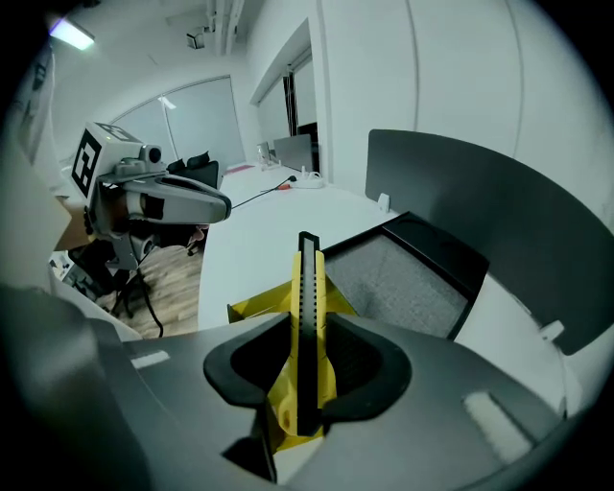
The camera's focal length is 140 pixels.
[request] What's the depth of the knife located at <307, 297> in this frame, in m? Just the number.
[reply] 0.117
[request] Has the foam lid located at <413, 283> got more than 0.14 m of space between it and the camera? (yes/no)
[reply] Yes
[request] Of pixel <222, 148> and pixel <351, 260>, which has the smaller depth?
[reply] pixel <351, 260>
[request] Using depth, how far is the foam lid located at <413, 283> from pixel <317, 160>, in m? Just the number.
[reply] 0.871
